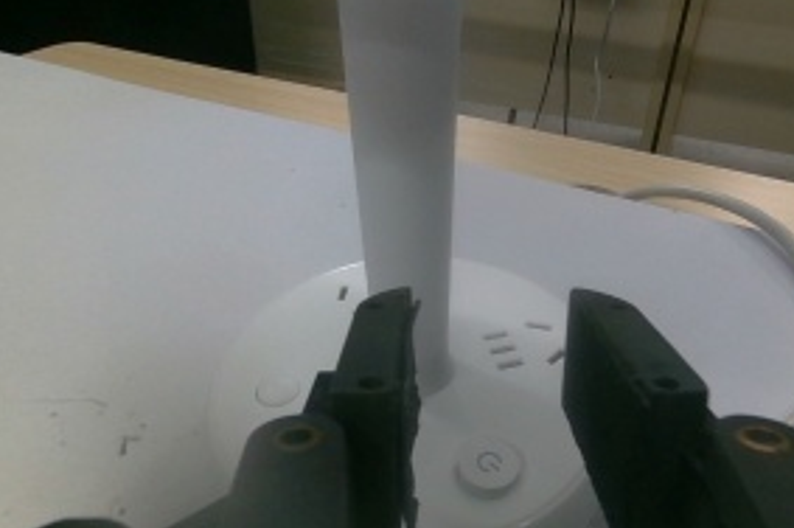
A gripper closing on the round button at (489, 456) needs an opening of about 0.015 m.
